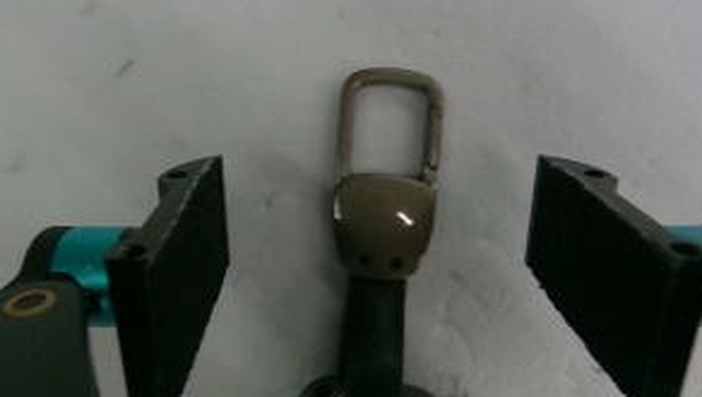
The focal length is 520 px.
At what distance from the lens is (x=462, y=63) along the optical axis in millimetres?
112

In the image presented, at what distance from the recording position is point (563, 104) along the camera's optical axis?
0.114 meters

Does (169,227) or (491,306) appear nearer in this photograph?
(169,227)

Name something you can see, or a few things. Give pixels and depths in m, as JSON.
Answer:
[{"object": "bronze key fob", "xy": [388, 234], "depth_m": 0.104}]

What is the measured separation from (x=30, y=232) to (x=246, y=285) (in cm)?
4.9

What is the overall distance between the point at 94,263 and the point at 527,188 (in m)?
0.087

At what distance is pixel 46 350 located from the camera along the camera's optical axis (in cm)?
5.3

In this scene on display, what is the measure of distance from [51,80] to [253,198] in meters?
0.050

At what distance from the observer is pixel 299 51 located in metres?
0.110

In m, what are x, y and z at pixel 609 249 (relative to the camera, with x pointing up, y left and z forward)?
(-0.007, -0.036, 0.075)

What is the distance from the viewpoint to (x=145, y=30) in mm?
107

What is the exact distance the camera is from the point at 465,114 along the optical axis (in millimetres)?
113

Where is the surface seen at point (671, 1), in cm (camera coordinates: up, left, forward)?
(4.2, -6.8, 11.2)

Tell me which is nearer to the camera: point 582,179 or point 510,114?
point 582,179

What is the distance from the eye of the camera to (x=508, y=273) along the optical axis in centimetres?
11.8

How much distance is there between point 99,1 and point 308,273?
74 millimetres

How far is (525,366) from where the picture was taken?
12.0 cm
